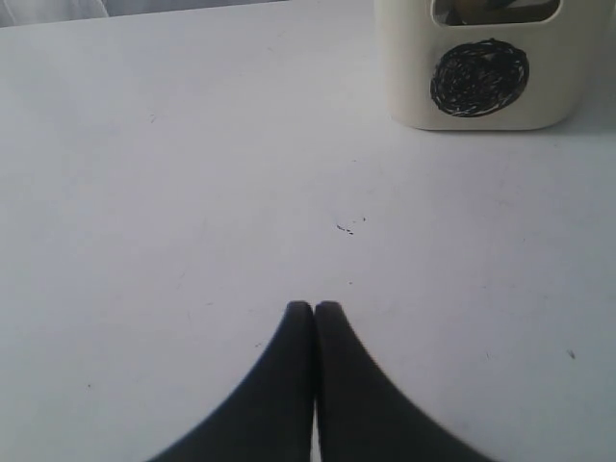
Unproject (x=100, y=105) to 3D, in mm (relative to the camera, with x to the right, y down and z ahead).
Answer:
(-222, -112, 515)

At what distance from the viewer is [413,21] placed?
0.33m

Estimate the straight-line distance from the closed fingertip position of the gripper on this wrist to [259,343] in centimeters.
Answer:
15.8

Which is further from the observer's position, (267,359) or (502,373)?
(502,373)

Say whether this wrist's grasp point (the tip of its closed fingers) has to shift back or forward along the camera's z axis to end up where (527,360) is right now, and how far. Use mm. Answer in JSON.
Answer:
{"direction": "forward", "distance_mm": 121}

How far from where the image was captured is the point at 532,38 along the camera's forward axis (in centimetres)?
31.7

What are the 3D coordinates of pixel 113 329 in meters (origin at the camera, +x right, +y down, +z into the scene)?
(-0.117, 0.072, 0.288)

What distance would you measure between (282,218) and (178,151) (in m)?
0.14

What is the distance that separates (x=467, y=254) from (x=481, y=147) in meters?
0.12

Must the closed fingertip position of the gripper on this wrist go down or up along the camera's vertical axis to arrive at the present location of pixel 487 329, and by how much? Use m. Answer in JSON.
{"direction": "down", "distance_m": 0.033}

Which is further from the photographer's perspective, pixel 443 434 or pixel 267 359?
pixel 267 359

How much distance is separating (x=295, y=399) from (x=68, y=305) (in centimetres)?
27.9

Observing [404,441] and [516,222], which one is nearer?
[404,441]

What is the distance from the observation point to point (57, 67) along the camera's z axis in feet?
2.01

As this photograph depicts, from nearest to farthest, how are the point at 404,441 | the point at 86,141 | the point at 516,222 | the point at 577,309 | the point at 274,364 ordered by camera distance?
1. the point at 404,441
2. the point at 274,364
3. the point at 577,309
4. the point at 516,222
5. the point at 86,141

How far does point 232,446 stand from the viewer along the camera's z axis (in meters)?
0.06

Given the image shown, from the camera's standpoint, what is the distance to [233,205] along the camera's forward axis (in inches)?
14.18

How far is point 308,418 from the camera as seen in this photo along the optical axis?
2.93 inches

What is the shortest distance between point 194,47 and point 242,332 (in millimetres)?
445

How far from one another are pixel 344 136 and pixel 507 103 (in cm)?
13.1

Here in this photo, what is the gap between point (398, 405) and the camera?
0.07 metres

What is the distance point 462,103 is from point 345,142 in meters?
0.10

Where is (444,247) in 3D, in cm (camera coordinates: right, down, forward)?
(8.7, 2.4, 30.2)

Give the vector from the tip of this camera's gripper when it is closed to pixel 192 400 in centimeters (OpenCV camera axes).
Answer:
(-6.1, 6.8, 12.9)

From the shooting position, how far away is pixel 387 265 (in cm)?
29.8

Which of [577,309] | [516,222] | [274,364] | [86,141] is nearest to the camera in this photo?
[274,364]

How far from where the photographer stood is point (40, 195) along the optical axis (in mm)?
401
